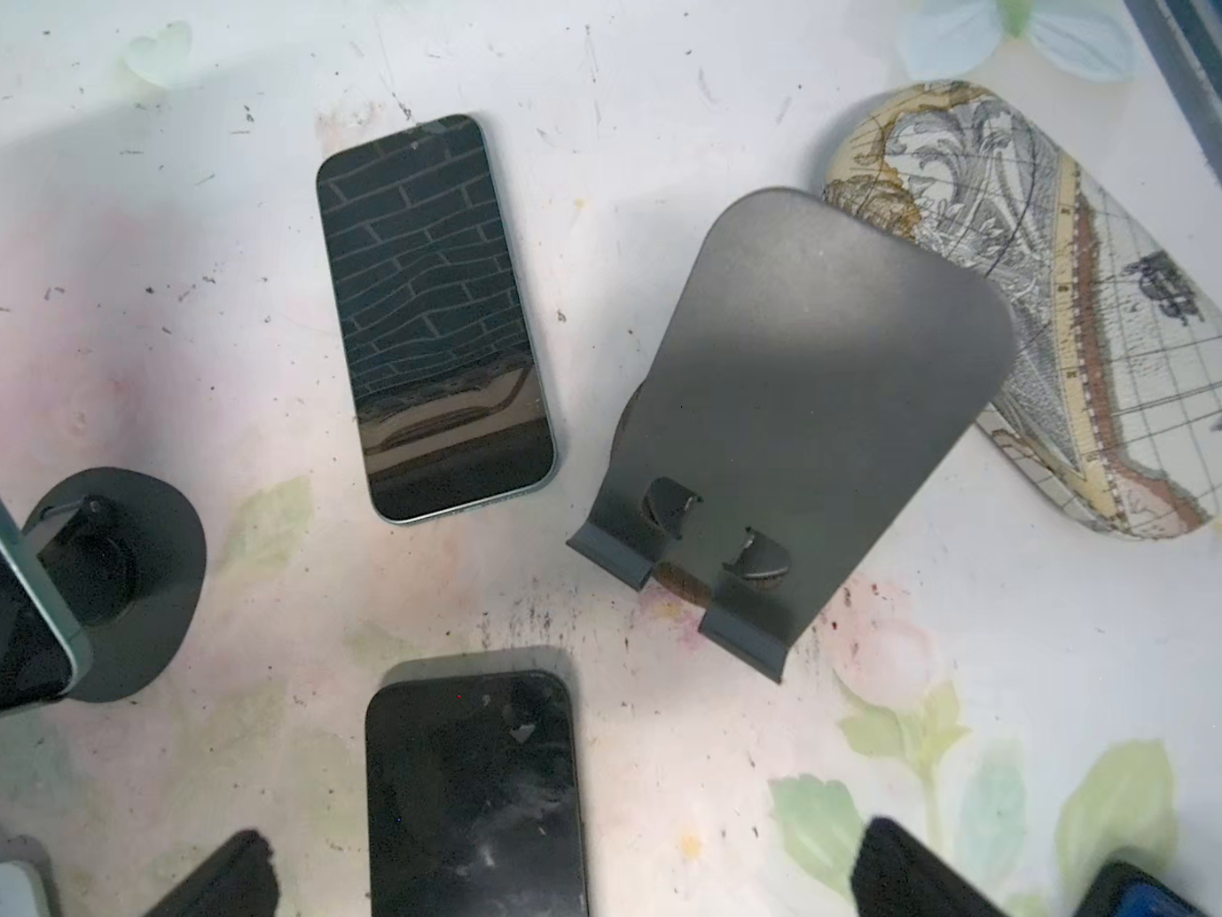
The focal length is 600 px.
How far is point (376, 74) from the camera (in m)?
0.263
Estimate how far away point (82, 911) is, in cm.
21.3
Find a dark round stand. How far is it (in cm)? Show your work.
Pixel: (118, 527)
Edges: (96, 468), (152, 679)
Span in pixels = sqrt((152 - 96)**2 + (679 - 468)**2) = 218 px
Real span ~ 8.4 cm
Depth = focal length * real span / span in pixels = 600 * 8.4 / 218 = 23.1 cm
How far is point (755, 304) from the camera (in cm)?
13.7
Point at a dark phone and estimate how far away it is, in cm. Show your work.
Pixel: (479, 881)
Edges: (369, 853), (581, 845)
Span in pixels = sqrt((581 - 369)**2 + (853 - 845)**2) = 212 px
Real span ~ 7.1 cm
Depth = focal length * real span / span in pixels = 600 * 7.1 / 212 = 20.1 cm
